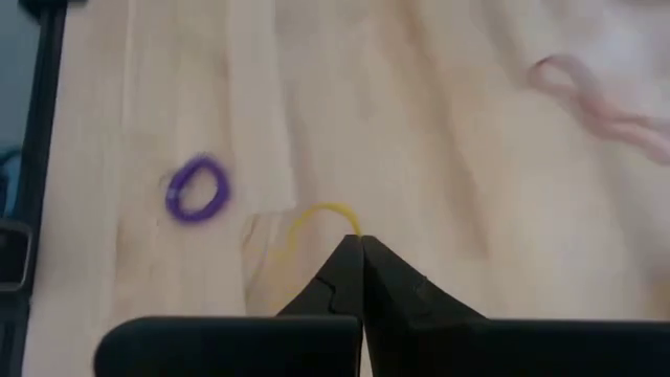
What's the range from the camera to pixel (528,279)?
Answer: That's 9.8 inches.
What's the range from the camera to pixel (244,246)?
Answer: That's 10.0 inches.
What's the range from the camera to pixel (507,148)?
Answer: That's 11.2 inches.
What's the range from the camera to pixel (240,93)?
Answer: That's 11.7 inches.
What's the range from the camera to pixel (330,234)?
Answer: That's 10.2 inches.
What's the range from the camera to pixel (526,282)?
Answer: That's 9.8 inches.
